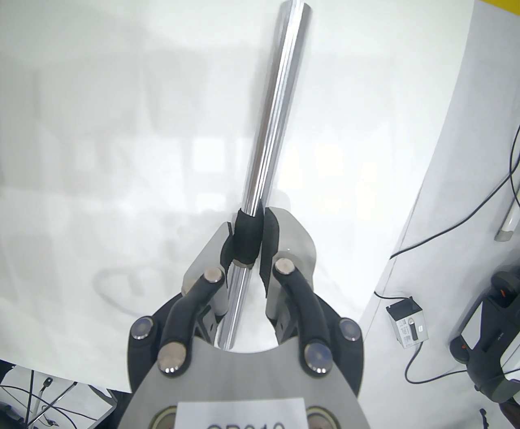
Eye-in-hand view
**The small power adapter located at 407,316 — depth?**
32.7 inches.

**The small power adapter located at 407,316 width?**
5.8 inches.

